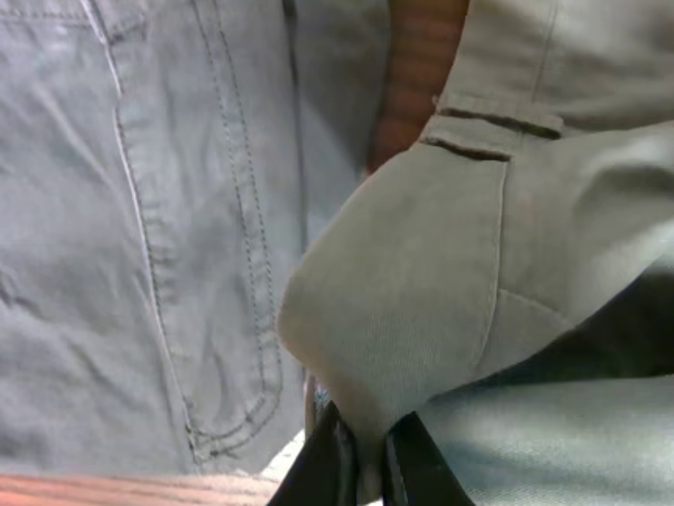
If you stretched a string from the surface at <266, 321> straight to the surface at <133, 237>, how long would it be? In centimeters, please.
5.9
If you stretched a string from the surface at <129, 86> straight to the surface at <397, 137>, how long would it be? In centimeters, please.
11.1
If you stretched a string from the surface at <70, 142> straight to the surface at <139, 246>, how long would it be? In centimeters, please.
4.6
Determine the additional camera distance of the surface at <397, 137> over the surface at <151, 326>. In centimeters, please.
3.0
